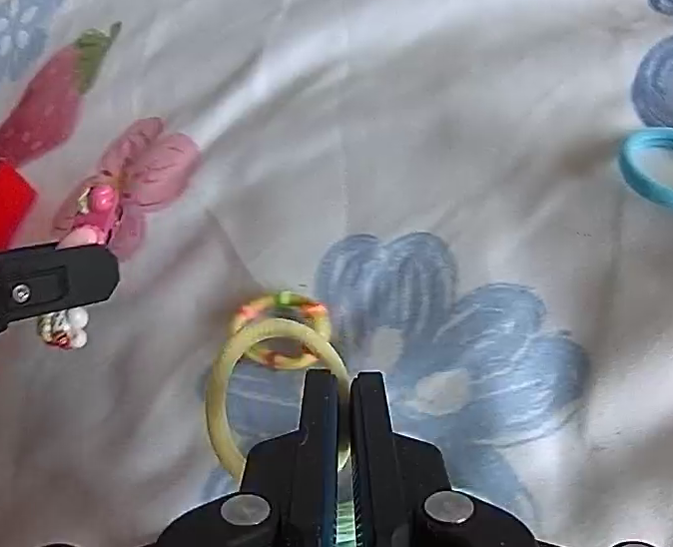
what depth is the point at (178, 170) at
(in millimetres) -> approximately 246 mm
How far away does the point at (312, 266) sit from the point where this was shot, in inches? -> approximately 8 in
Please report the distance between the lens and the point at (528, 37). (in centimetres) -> approximately 21 cm
